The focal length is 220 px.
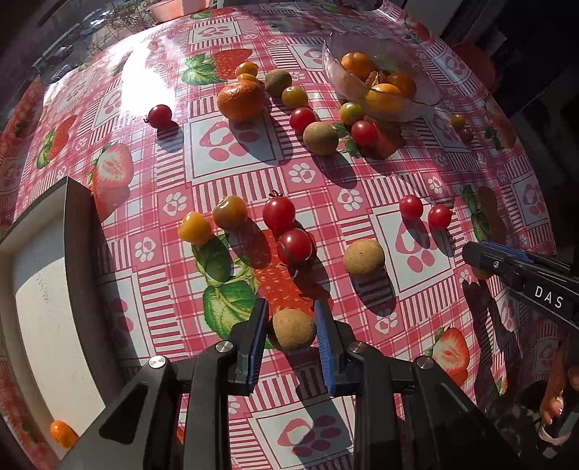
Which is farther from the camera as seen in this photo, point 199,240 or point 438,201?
point 438,201

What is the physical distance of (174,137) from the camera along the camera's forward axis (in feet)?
0.521

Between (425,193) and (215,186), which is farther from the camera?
(425,193)

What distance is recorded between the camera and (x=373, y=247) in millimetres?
133

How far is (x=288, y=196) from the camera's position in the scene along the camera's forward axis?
15.9 centimetres

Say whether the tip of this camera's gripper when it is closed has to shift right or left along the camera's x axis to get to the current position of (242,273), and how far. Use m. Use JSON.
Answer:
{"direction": "left", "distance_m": 0.032}

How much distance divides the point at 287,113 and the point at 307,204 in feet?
0.300

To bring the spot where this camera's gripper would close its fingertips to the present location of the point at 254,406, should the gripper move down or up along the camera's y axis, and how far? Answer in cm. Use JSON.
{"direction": "down", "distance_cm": 7.8}

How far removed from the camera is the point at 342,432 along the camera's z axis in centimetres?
12.8

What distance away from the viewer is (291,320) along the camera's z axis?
0.359 ft

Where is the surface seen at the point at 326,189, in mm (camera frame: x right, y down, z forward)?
(26, -43, 163)

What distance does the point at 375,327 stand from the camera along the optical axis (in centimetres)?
14.7

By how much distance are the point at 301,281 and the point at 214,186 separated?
0.094 meters

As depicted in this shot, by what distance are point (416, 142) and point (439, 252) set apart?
0.115m

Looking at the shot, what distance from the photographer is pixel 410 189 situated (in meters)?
0.173

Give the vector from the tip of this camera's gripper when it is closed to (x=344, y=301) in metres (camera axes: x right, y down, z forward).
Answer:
(0.036, 0.003, 0.018)

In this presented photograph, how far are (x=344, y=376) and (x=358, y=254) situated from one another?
0.082m

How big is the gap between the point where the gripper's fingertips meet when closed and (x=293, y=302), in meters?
0.015

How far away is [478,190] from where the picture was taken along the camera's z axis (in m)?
0.189

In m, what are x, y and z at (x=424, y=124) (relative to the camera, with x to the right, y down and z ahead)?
(0.153, -0.141, 0.196)

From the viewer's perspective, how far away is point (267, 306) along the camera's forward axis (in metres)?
0.113

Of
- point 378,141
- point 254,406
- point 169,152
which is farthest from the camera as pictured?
point 378,141

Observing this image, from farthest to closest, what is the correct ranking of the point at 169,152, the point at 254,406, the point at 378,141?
1. the point at 378,141
2. the point at 169,152
3. the point at 254,406

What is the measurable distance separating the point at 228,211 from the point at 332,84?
0.509 feet

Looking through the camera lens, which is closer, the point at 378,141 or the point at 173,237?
the point at 173,237

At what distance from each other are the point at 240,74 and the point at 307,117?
0.083m

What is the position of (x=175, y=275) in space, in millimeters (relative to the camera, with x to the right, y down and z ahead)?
(-80, 20, 139)
